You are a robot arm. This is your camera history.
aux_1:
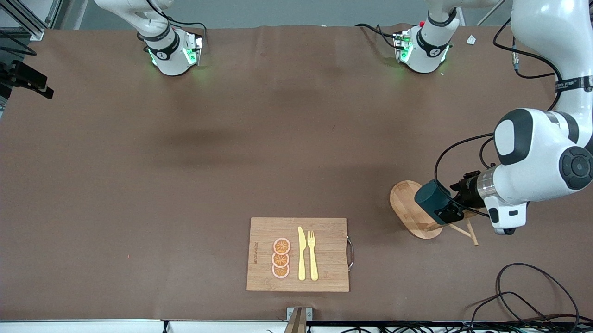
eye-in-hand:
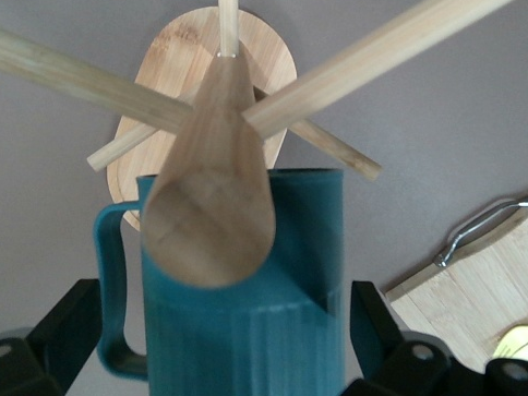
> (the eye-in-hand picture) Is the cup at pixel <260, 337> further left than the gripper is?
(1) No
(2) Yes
(1) No
